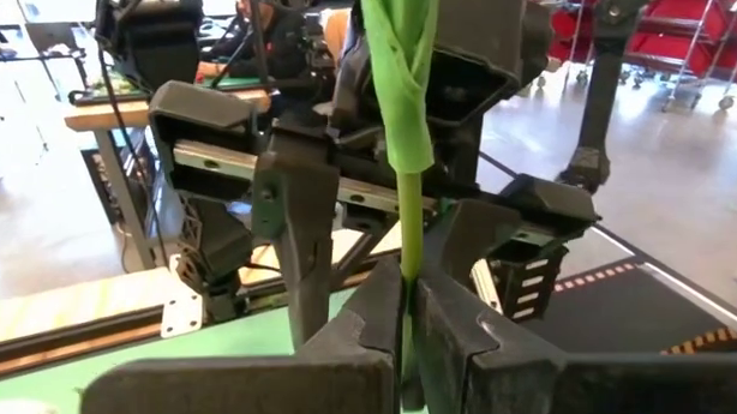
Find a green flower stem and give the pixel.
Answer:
[405, 232]

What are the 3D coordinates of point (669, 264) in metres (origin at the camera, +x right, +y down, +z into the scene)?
(1.505, 0.288, 1.918)

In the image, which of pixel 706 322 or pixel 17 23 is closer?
pixel 706 322

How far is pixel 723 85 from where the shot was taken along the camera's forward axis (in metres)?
3.893

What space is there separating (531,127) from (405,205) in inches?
153.14

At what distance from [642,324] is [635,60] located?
3829mm

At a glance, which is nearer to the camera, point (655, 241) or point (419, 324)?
point (419, 324)

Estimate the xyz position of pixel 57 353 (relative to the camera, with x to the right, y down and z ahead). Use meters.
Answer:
(-0.397, 0.187, 0.490)

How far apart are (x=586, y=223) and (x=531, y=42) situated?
9.3 centimetres

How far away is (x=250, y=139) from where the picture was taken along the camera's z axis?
0.161m

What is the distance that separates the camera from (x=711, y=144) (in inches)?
127.23

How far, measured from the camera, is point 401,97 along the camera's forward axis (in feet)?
0.266

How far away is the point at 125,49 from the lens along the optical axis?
1.225 ft

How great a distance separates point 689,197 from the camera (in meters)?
2.492

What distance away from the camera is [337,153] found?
0.158 meters

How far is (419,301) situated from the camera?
0.286ft

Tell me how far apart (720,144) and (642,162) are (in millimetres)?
930

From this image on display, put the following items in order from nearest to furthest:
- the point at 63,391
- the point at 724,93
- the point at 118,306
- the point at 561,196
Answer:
the point at 561,196
the point at 63,391
the point at 118,306
the point at 724,93
